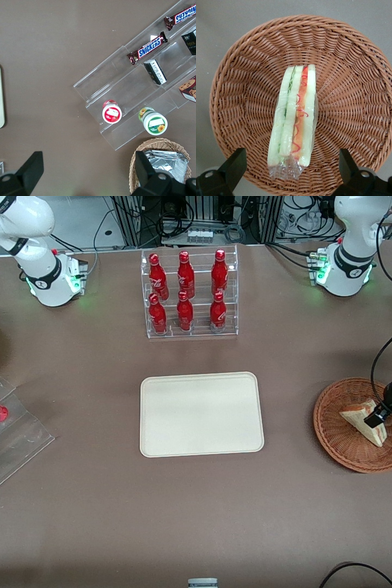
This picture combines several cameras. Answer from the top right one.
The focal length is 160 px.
The direct distance between the sandwich at pixel (294, 123) and the spot at pixel (302, 60) works out to 120 millimeters.
A straight line from the spot at pixel (265, 65) to the basket at pixel (357, 81) would be 161 millimeters long.
The distance between the camera and the basket at pixel (357, 81) comes out to 261 millimeters.
Relative to the camera, the sandwich at pixel (294, 123) sits at a depth of 192 millimeters.
From the viewpoint of this photo, the spot at pixel (302, 60) is 266 millimeters away.
The estimated depth of the spot at pixel (379, 116) from the camera is 243 millimeters.
